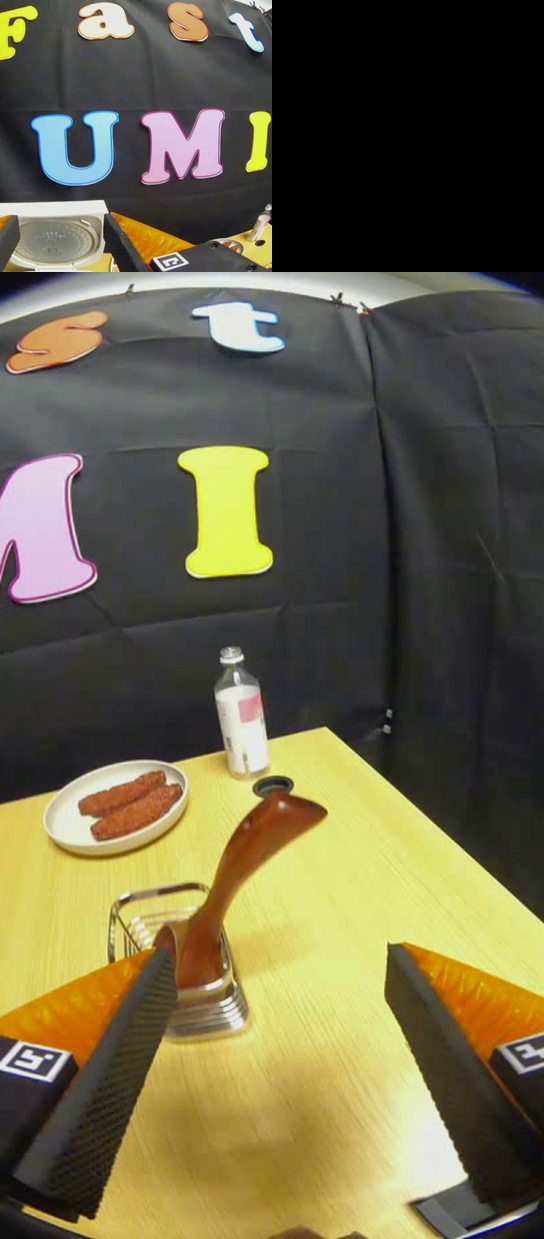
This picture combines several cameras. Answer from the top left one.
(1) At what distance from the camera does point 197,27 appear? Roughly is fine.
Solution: roughly 736 mm
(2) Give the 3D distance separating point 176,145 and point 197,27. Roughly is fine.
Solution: roughly 586 mm
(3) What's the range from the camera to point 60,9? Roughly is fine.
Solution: roughly 693 mm
